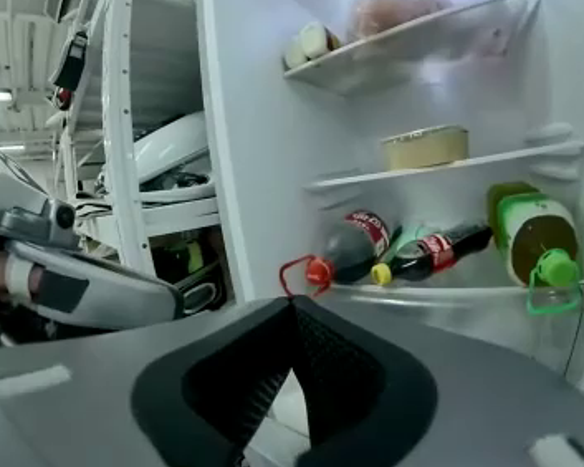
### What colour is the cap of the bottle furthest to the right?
Bright green

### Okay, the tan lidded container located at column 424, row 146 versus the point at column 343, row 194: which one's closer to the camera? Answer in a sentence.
In this photo, of the tan lidded container located at column 424, row 146 and the point at column 343, row 194, the one closer to the camera is the tan lidded container located at column 424, row 146.

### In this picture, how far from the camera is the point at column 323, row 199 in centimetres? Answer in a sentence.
The camera is separated from the point at column 323, row 199 by 46.8 centimetres.

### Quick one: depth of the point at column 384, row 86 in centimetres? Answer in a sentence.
From the lens, the point at column 384, row 86 is about 51.5 centimetres away.

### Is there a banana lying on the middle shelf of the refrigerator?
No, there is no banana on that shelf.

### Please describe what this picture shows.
A dark gripper is positioned before an open white refrigerator holding several bottles and a tan container, with white metal shelving and grey equipment to the left.

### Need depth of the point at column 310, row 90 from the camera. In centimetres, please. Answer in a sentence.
Looking through the camera, the point at column 310, row 90 is about 43.5 centimetres away.

